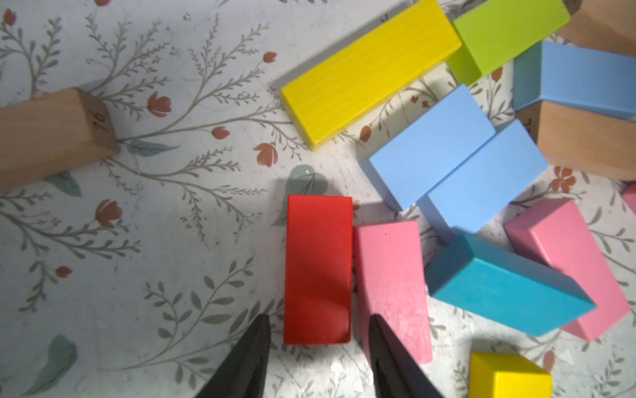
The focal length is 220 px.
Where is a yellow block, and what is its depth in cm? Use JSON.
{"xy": [414, 42], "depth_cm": 10.8}
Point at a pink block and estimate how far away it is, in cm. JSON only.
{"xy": [389, 267], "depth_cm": 10.2}
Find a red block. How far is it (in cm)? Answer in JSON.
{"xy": [319, 216], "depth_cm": 9.9}
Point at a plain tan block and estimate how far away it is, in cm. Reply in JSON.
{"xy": [56, 129], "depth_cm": 9.0}
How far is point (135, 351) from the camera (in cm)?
10.1
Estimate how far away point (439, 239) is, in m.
0.12
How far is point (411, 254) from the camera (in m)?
0.10
